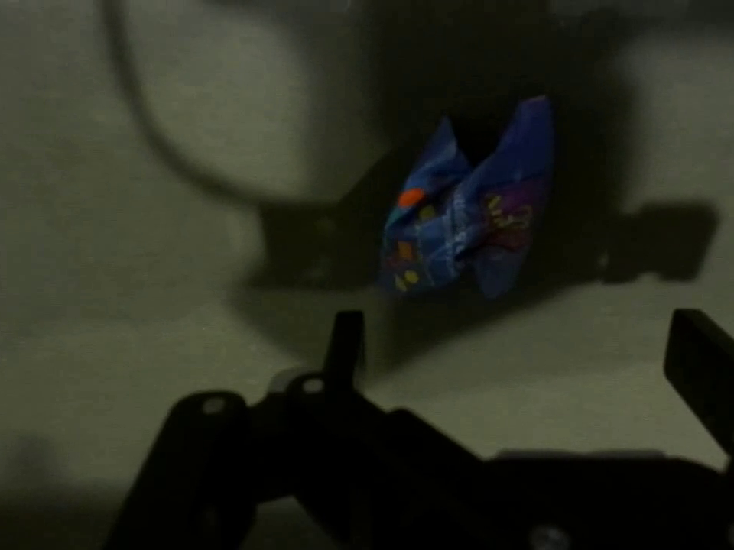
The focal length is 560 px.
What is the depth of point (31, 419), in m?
0.27
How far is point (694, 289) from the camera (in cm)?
21.4
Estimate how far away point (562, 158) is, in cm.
18.2
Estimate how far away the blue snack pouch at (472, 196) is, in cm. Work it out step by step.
Physical size ≈ 4.0 cm
Edge pixels: (411, 173), (537, 220)
Size in the image = √((537 − 411)² + (220 − 173)²) = 134 px
Depth = focal length × physical size / size in the image = 560 × 4.0 / 134 = 16.7 cm
